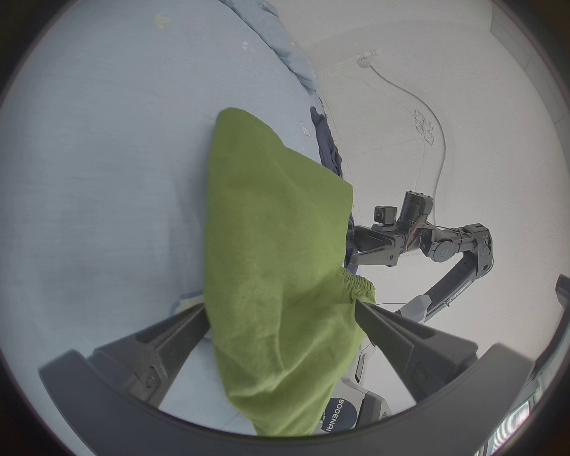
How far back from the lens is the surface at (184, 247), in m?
It's roughly 0.082m from the lens.
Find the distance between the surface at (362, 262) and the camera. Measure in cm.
About 19.6cm from the camera.
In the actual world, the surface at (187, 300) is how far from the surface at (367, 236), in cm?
28.2cm
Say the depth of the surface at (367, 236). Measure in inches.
Roughly 10.4in from the viewpoint.
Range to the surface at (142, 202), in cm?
The depth is 6.4cm.
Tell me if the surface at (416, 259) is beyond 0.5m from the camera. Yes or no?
yes
